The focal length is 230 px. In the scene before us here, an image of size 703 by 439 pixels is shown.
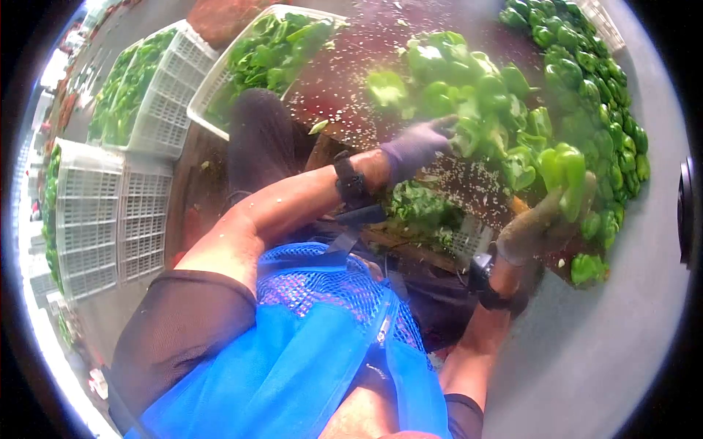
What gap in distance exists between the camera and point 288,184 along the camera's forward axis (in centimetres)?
27.6

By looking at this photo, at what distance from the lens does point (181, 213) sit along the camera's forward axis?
0.69 metres

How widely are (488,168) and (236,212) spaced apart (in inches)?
19.44

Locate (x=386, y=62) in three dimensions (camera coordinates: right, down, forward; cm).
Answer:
(7.5, -34.7, 43.4)

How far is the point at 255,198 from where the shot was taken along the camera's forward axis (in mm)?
270

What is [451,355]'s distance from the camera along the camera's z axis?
0.30 m

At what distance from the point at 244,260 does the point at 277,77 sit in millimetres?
579

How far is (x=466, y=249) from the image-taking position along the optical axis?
0.62 metres

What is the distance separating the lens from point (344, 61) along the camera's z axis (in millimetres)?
437

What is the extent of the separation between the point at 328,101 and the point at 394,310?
418 mm

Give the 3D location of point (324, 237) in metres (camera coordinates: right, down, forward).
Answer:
(-0.054, 0.047, 0.410)

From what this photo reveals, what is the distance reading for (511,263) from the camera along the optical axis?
22.9cm

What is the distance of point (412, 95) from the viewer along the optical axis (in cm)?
43.0

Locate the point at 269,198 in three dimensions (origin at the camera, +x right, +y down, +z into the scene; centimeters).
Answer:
(-10.6, -1.7, 27.0)

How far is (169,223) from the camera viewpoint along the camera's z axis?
65.6 centimetres
